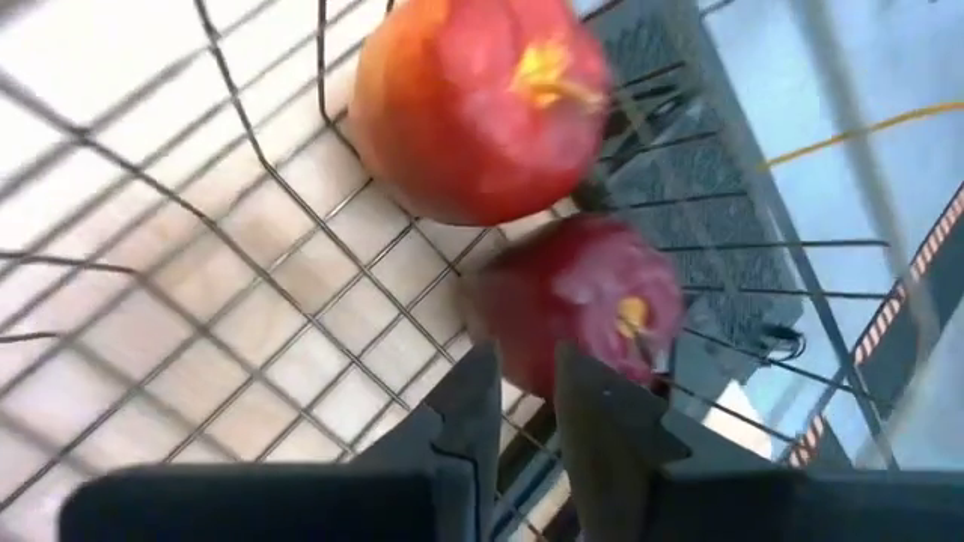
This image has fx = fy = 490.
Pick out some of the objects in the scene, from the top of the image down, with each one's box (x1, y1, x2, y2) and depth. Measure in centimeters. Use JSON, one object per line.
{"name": "red apple", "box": [348, 0, 610, 226], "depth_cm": 12.3}
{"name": "black wire basket", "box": [0, 0, 964, 539], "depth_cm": 17.7}
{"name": "red apple", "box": [462, 214, 684, 400], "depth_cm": 15.5}

